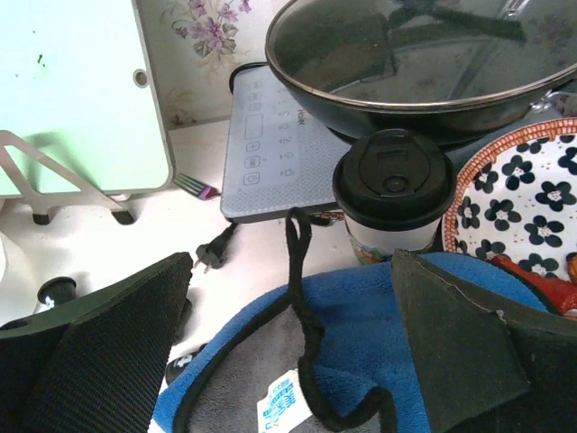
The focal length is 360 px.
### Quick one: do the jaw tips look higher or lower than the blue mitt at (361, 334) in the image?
higher

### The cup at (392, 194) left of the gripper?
no

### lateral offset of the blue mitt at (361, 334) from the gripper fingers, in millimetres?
51 mm to the right

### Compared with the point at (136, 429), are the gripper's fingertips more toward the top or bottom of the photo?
top

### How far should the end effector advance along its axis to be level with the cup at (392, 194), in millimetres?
79 mm

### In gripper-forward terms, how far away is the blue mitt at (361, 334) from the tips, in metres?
0.007 m

